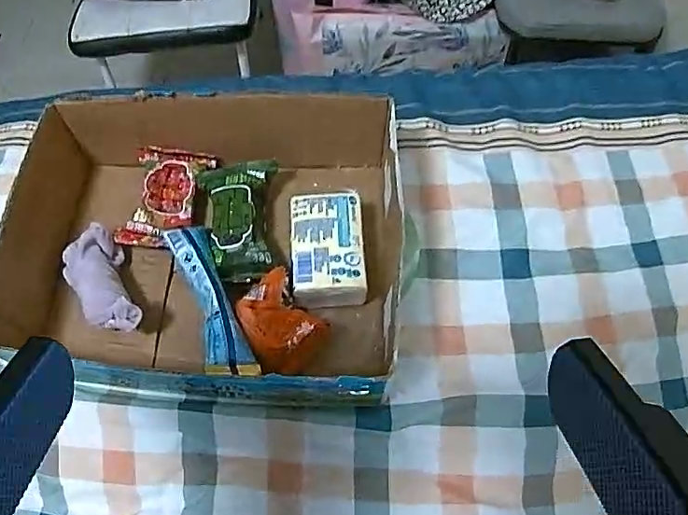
How far is the red packet near (169, 190) from me, looking through this camera? No need to be exact. Reply in plain English.
Its depth is about 55 cm.
How far is the plaid-covered table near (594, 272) from me, looking through this camera? No need to be exact. Reply in plain English.
Its depth is about 50 cm.
How far is the lilac cloth from me, looking through this camera? No need to be exact. Reply in plain English.
Its depth is about 48 cm.
How far is the green packet near (236, 214) from me, looking through this camera? No need to be exact. Reply in plain English.
Its depth is about 51 cm.
How far is the open cardboard box from me, looking through this camera? No need to be exact. Reply in plain English.
Its depth is about 47 cm.
How far is the long blue packet near (216, 305) from me, looking through this camera? No need to be exact. Reply in plain English.
Its depth is about 44 cm.
What is the longest measurement of the white-blue tissue pack? No need to be exact. Reply in plain English.
10 cm.
Quick one: depth of the white-blue tissue pack? No need to be exact. Reply in plain English.
48 cm, roughly.
